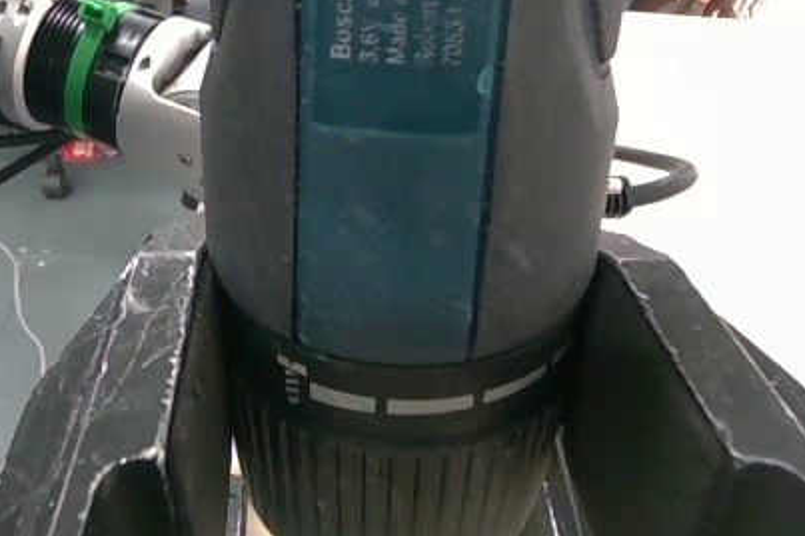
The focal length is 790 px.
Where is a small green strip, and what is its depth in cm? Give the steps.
Location: (100, 13)
Edge pixels: (64, 112), (109, 1)
Size in pixels = √((109 − 64)² + (112 − 1)²) = 120 px
Physical size ≈ 4.3 cm
Depth = focal length × physical size / size in pixels = 790 × 4.3 / 120 = 28.3 cm
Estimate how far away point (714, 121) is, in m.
0.46
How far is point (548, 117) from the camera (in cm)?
6.2
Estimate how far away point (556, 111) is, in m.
0.06
